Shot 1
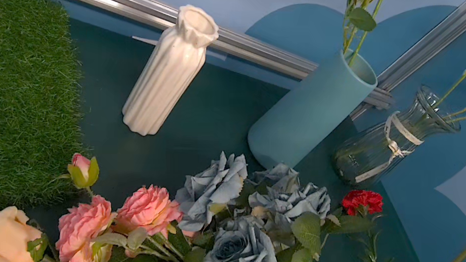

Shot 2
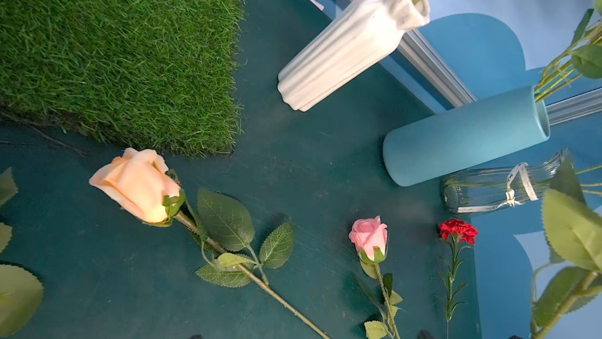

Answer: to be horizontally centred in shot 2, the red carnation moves left.
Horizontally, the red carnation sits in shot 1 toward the right.
